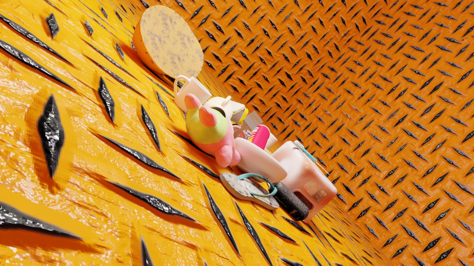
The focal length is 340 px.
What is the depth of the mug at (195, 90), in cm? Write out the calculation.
Edge pixels: (177, 76), (204, 103)
Physical size across the view ≈ 11.2 cm
Apparent size = √((204 − 177)² + (103 − 76)²) = 38 px
Distance = focal length × physical size / apparent size = 340 × 11.2 / 38 = 100.2 cm
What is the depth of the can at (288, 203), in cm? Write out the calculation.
Edge pixels: (273, 183), (307, 215)
Physical size across the view ≈ 14.1 cm
Apparent size = √((307 − 273)² + (215 − 183)²) = 47 px
Distance = focal length × physical size / apparent size = 340 × 14.1 / 47 = 102.0 cm
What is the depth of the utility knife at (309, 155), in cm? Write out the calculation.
Edge pixels: (294, 140), (328, 174)
Physical size across the view ≈ 16.4 cm
Apparent size = √((328 − 294)² + (174 − 140)²) = 48 px
Distance = focal length × physical size / apparent size = 340 × 16.4 / 48 = 116.2 cm
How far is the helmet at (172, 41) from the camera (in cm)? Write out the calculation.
Edge pixels: (167, 7), (167, 75)
Physical size across the view ≈ 22.3 cm
Apparent size = 75 − 7 = 68 px
Distance = focal length × physical size / apparent size = 340 × 22.3 / 68 = 111.5 cm
